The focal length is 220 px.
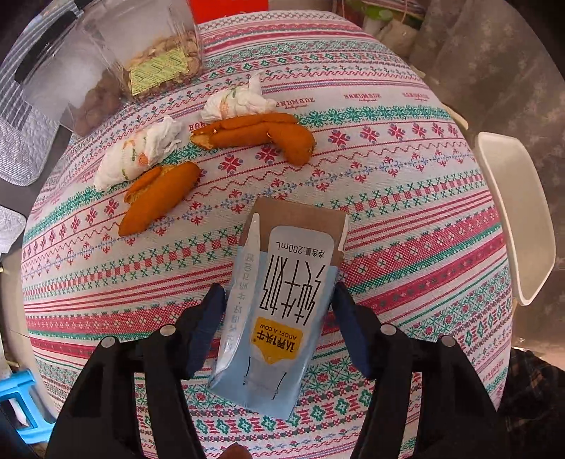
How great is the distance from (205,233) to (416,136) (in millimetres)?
193

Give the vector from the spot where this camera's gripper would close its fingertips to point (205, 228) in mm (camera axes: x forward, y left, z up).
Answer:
(9, 48, 38)

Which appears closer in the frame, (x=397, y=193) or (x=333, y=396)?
(x=333, y=396)

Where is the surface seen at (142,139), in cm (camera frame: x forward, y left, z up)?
(12.9, 10.2, 7.1)

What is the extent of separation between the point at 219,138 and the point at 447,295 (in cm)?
20.7

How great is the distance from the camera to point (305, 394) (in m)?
0.12

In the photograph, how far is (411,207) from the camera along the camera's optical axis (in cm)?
13.9

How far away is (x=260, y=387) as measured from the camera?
93mm

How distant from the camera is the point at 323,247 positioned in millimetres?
102

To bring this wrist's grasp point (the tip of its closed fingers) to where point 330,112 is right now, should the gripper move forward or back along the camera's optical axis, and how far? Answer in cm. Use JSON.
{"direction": "forward", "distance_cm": 2.7}

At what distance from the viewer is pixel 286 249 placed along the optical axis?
105mm

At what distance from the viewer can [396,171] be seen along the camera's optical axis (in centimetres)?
14.5

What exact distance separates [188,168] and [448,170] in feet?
0.70

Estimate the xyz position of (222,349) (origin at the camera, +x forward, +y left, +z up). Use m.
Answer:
(0.101, 0.030, -0.061)

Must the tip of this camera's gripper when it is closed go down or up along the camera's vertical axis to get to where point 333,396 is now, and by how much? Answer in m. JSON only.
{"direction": "down", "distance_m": 0.075}

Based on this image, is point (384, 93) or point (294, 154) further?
point (384, 93)

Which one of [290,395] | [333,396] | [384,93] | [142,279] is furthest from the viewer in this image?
[384,93]

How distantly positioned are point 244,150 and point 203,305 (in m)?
0.11

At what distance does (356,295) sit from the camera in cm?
12.8

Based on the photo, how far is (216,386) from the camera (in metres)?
0.10

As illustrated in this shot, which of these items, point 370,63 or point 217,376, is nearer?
point 217,376

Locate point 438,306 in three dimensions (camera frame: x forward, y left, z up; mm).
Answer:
(124, -120, -55)

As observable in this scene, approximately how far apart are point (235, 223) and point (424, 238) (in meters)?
0.14

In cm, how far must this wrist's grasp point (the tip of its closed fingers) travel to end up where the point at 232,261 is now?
3.4

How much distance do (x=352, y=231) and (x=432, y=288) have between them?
77 mm

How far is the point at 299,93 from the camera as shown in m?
0.16

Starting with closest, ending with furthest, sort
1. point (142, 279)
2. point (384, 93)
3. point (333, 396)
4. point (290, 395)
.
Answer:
point (290, 395)
point (333, 396)
point (142, 279)
point (384, 93)
